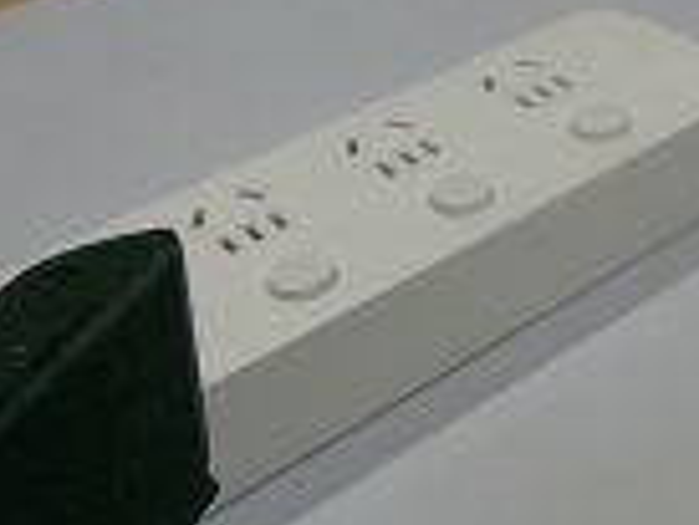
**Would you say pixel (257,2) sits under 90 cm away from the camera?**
Yes

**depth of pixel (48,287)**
9.6 cm

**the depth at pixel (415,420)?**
24.8 cm

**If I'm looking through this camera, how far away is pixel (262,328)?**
23.5 cm

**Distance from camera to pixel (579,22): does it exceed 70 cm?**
No

